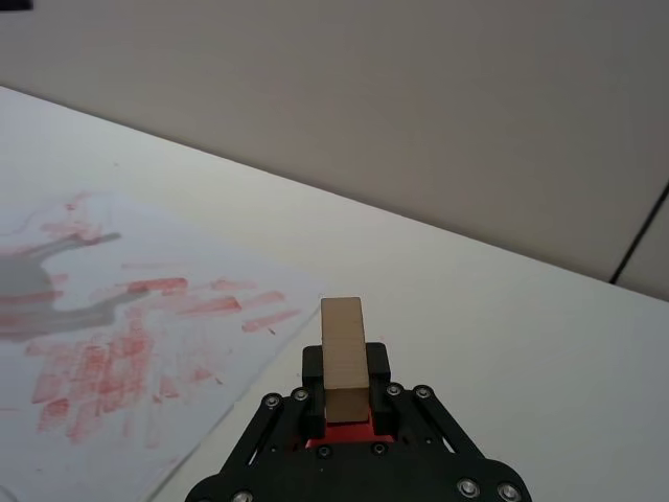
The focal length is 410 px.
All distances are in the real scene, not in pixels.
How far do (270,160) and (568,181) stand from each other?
1.027ft

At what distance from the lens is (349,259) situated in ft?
1.176

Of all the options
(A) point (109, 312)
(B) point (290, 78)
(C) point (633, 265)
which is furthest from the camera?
(B) point (290, 78)

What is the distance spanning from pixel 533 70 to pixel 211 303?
0.317m

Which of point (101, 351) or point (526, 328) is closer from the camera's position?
point (101, 351)

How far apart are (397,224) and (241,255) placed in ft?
0.520

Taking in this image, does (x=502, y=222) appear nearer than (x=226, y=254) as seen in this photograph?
No

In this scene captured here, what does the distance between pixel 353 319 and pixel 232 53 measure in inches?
15.36

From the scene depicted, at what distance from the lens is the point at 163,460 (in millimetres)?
205

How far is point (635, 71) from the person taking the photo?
30.9cm

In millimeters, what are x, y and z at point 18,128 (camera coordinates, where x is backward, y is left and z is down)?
(-524, 411, -159)

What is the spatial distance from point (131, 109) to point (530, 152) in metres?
0.495

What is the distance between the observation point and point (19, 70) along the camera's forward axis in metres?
0.615

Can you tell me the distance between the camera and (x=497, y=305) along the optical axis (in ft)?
1.071

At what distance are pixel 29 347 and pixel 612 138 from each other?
45.1 centimetres

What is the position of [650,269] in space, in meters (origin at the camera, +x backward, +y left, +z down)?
(-0.361, -0.279, 0.016)

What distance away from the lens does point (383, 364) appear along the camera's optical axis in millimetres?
155

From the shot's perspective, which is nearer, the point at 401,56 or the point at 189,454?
the point at 189,454

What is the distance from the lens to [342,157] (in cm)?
44.3

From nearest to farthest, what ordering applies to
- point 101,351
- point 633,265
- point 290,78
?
point 101,351
point 633,265
point 290,78

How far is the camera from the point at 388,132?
1.344ft

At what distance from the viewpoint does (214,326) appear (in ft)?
0.925

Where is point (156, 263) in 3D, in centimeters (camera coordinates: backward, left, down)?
(-33.1, 14.6, 0.9)
